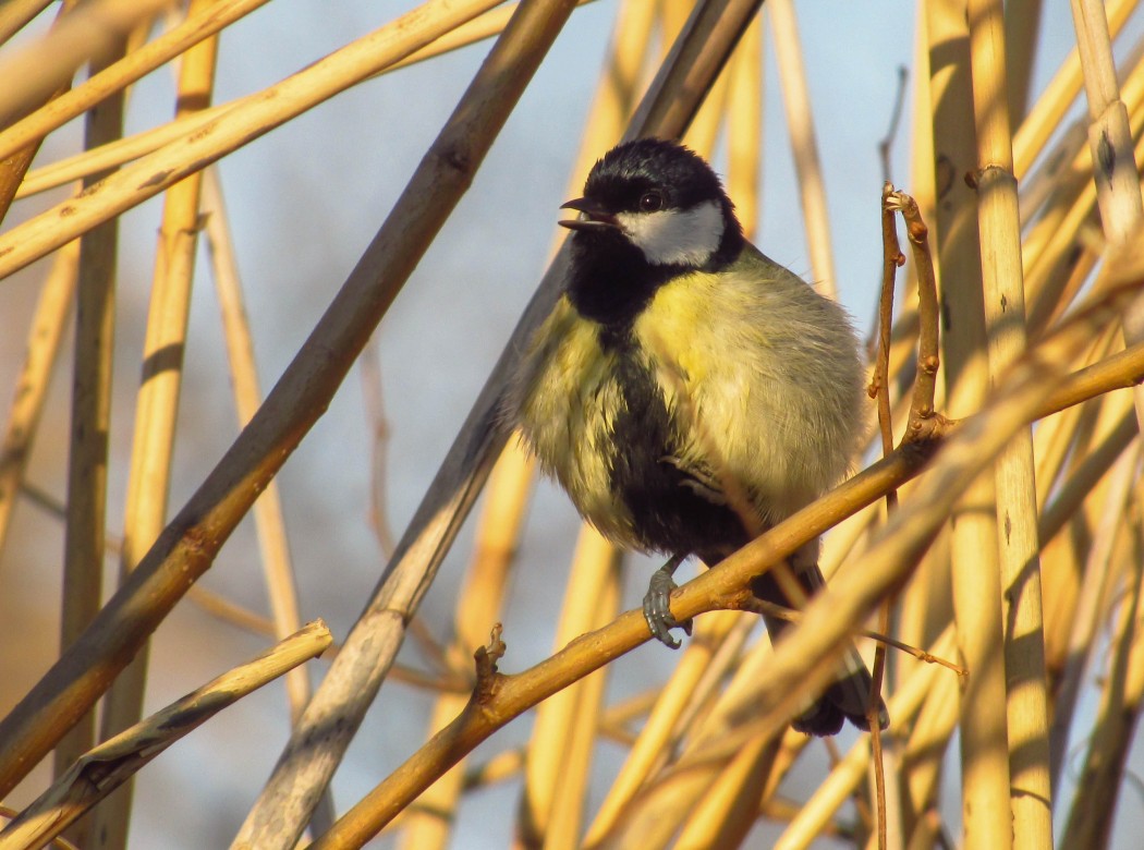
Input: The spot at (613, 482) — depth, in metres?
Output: Estimated at 0.372 m.
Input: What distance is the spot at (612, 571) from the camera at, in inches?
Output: Its depth is about 15.3 in.
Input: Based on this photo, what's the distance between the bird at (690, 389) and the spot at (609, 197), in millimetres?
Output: Straight line: 54 mm.
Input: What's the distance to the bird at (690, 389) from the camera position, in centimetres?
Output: Roughly 35.3 cm from the viewpoint.
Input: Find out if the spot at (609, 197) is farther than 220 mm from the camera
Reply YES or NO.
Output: YES
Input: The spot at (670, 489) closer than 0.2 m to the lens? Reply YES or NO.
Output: NO
